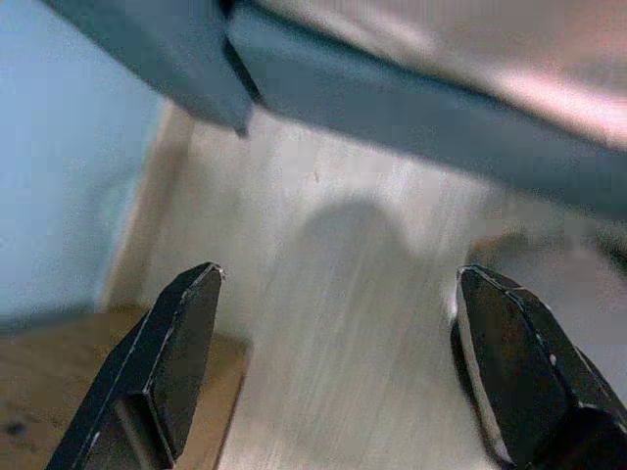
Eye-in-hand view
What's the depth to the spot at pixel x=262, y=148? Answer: 565 millimeters or so.
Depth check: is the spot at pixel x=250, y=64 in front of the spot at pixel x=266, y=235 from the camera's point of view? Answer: Yes.
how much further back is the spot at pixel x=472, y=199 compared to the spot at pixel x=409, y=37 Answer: It's 248 millimeters deeper.
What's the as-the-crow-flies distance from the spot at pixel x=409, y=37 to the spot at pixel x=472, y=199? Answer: Looks like 300 millimeters.
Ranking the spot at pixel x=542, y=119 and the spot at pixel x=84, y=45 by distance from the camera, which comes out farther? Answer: The spot at pixel x=84, y=45 is the farther one.
